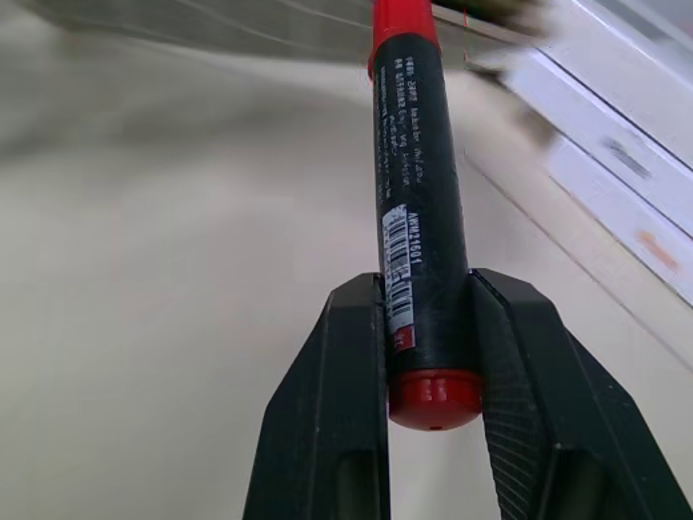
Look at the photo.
### how far away is the red marker at (413, 195) from the camera in this shot
about 9.9 cm

### Tell me the distance from the viewpoint to pixel (452, 420).
about 8.1 cm

### Check the photo: how much farther is pixel (387, 200) than pixel (384, 462)?
about 4.2 cm

### camera to pixel (472, 294) distance pls
about 9.0 cm

### Estimate the distance that separates the red marker at (413, 195) and pixel (420, 132).
about 1.6 cm

